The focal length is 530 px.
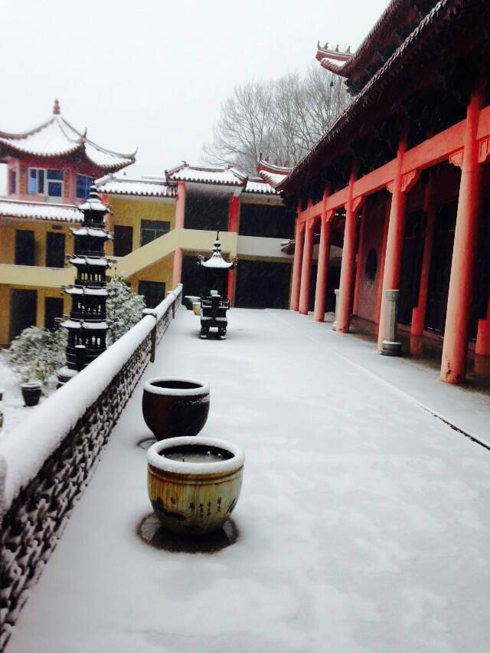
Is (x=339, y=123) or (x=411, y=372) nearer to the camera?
(x=411, y=372)

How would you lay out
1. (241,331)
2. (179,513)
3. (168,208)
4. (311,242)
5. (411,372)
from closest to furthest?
(179,513), (411,372), (241,331), (311,242), (168,208)

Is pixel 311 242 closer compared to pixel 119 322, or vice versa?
pixel 119 322

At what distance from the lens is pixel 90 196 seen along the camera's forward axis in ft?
36.1

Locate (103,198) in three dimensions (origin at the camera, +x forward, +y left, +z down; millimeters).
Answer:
(23094, 6181, -5578)

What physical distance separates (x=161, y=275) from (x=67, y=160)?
23.2ft

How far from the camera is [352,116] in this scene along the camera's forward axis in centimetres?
974

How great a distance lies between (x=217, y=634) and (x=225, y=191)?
20993mm

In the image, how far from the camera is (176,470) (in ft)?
9.51

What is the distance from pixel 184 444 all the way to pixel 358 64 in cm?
1533

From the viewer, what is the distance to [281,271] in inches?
941

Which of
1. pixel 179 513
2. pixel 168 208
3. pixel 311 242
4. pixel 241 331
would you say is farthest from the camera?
pixel 168 208

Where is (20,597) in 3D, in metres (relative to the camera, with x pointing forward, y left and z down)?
(2.35, 1.00, 1.20)

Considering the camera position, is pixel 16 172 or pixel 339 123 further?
pixel 16 172

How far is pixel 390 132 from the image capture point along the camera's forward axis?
984 centimetres

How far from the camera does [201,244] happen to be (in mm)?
20938

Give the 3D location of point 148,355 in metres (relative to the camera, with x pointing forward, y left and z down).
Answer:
(8.20, 1.50, 0.45)

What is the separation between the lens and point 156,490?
2998mm

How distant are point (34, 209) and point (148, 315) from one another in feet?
60.4

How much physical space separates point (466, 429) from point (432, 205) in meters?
8.32

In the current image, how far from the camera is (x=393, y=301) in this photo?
9.77m

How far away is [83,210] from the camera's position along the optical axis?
1068 centimetres

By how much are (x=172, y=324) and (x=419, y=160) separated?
292 inches
